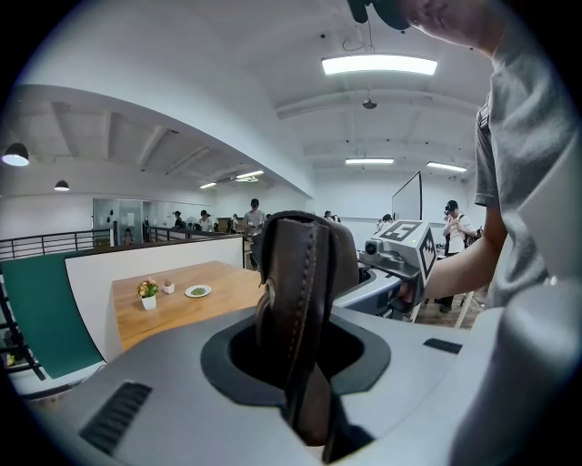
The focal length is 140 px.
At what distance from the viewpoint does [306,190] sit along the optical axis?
3.976 metres

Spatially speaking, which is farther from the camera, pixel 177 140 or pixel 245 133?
pixel 177 140

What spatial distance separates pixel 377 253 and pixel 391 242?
0.081 ft

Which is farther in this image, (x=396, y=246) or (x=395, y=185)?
(x=395, y=185)

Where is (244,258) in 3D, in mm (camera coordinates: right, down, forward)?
(-658, 365, 1873)

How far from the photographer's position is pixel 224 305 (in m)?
0.624

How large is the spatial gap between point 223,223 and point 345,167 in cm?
502.2

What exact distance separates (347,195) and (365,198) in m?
0.580

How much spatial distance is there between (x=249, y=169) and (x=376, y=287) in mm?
5472

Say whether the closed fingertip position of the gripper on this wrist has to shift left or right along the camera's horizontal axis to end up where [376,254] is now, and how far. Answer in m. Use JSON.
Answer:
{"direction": "right", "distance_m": 0.116}

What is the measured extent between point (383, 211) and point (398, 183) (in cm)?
108.0

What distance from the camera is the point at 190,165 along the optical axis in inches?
172.41

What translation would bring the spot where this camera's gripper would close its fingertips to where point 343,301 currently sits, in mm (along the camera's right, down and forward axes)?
(41, 10, 5)

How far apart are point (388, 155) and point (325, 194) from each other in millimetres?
2325

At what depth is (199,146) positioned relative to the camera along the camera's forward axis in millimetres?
3380

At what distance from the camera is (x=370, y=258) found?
0.189 meters

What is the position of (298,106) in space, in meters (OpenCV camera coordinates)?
(0.159, -2.461, 2.111)

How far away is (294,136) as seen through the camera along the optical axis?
10.147 ft

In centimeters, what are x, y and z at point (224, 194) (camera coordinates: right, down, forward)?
(-317.2, -186.5, 606.5)

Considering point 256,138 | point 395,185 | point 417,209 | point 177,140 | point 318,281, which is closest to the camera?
point 318,281

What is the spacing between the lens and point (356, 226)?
4.316 m

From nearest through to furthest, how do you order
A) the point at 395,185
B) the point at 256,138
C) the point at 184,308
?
the point at 184,308, the point at 256,138, the point at 395,185

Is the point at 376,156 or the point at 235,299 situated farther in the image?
the point at 376,156

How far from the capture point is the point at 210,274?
1014 mm

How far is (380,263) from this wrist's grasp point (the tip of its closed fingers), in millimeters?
133

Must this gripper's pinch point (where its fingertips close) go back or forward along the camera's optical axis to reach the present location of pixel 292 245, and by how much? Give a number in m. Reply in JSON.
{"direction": "back", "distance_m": 0.041}

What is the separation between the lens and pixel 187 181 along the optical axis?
5.311 meters
